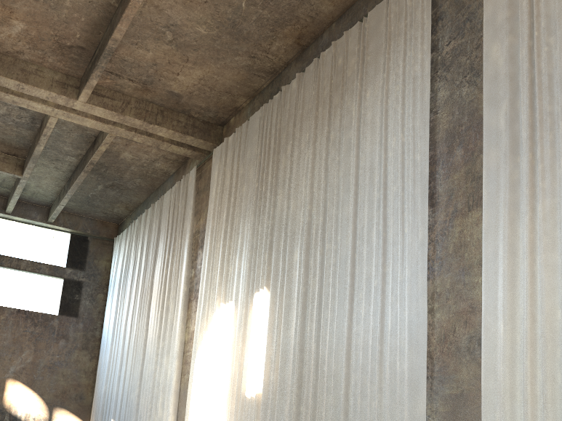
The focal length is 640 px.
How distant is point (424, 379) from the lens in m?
7.82

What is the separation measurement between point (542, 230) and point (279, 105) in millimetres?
7609

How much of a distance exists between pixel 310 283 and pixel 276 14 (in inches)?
205

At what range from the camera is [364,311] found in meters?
9.18

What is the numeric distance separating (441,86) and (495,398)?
177 inches

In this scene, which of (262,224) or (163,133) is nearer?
(262,224)

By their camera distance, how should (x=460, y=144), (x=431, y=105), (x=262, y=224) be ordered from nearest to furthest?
1. (x=460, y=144)
2. (x=431, y=105)
3. (x=262, y=224)

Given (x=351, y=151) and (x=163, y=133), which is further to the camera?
(x=163, y=133)

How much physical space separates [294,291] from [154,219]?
370 inches

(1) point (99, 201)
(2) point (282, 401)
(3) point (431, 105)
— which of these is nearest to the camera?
(3) point (431, 105)

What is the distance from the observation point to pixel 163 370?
1566cm

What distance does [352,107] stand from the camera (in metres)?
11.0

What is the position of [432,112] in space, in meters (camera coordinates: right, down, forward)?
(2.12, -1.36, 9.35)

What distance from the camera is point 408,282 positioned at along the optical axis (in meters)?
8.52

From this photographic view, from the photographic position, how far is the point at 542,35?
771 cm

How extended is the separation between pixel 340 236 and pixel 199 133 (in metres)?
7.08

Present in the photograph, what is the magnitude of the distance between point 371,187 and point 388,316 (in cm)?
213

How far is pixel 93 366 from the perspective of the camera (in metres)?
22.3

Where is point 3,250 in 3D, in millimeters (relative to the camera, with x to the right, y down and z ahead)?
(-21235, 3020, 48295)

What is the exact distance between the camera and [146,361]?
17.2 meters

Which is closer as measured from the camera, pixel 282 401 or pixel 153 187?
pixel 282 401

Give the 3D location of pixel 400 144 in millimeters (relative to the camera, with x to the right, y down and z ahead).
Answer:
(1721, -933, 9480)

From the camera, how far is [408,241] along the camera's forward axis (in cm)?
876
